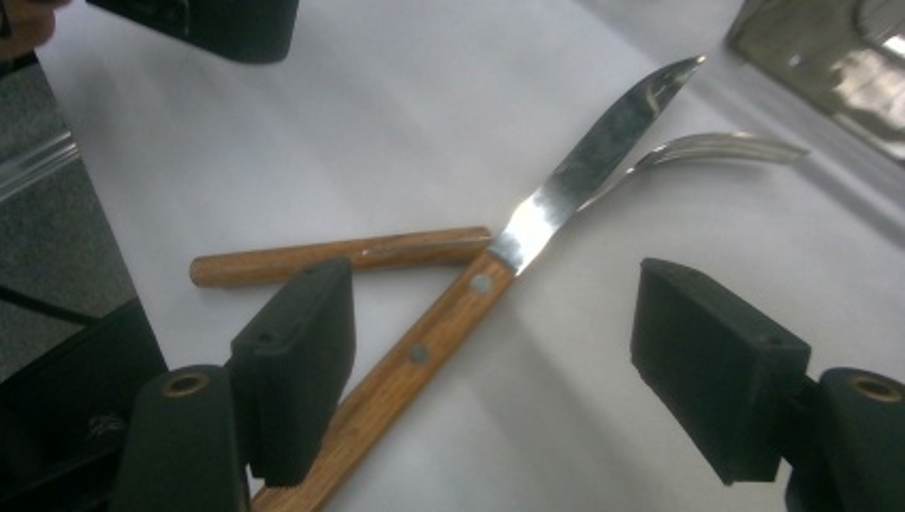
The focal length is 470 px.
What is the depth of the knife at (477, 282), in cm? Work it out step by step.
Physical size: about 1.3 cm
Opposite edges: (465, 271), (497, 300)
Size in the image = sqrt((497 - 465)^2 + (300 - 271)^2) = 43 px
Distance from the camera = focal length * physical size / size in the image = 470 * 1.3 / 43 = 14.2 cm
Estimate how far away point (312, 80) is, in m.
0.197
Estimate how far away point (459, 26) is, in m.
0.203
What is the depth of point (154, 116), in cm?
19.6
